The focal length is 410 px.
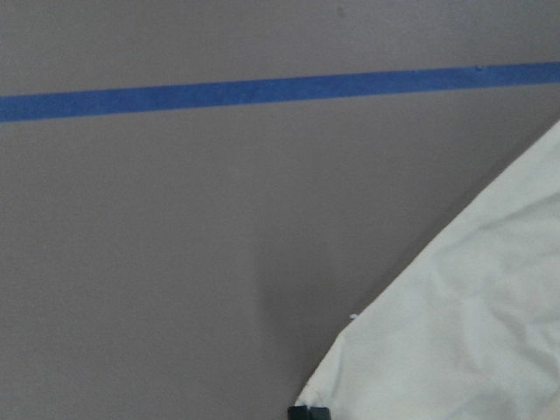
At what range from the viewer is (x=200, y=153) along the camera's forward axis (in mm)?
177

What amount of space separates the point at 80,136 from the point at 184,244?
62mm

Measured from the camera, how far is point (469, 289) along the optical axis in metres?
0.184

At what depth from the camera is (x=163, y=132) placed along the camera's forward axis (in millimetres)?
175

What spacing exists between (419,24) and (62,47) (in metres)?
0.162

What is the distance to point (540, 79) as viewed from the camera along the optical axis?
205 mm

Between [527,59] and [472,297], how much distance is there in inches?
4.85

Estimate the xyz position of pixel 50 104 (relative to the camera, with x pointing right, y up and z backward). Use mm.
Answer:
(-96, 45, -169)

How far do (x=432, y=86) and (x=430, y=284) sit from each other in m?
0.094

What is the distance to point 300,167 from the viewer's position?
18.3cm

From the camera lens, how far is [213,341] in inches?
6.77

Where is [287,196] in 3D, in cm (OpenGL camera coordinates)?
(0.3, 0.7, -18.1)

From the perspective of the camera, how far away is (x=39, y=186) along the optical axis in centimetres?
16.6

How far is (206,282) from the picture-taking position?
0.173 meters

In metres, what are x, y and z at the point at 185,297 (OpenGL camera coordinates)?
(-0.040, -0.036, -0.172)

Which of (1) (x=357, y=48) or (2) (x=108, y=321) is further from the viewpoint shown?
(1) (x=357, y=48)

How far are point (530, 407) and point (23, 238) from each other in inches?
9.26

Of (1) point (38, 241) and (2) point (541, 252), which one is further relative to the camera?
(2) point (541, 252)

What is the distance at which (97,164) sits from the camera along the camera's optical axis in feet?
0.557

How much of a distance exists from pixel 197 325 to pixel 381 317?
0.080m
